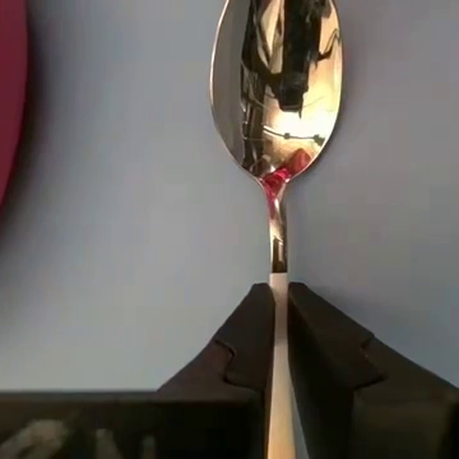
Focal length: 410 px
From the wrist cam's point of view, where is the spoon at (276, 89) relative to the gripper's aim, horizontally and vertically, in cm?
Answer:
Left 0.3 cm, up 5.2 cm.
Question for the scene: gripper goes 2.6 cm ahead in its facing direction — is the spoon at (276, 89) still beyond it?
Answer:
No.
